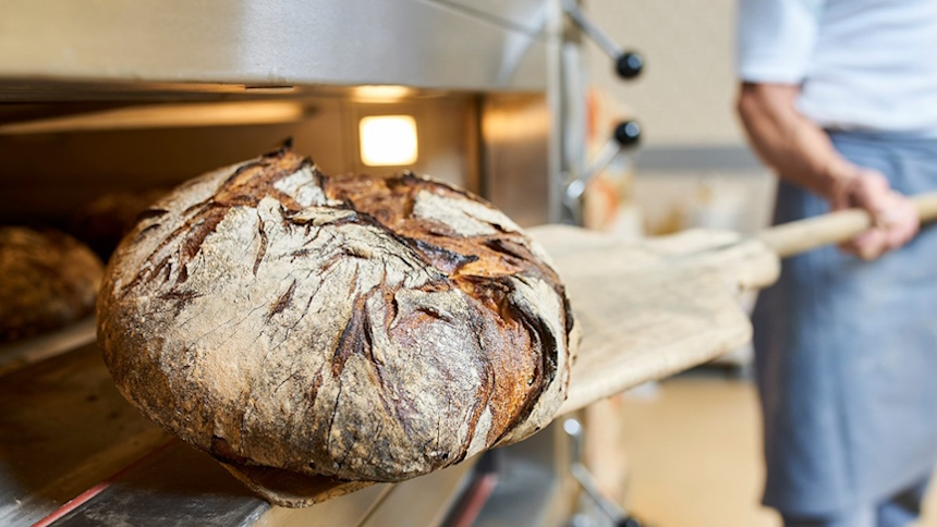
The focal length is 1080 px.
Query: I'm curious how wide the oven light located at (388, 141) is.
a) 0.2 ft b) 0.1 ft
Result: a
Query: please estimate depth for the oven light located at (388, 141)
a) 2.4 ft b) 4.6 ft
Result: b
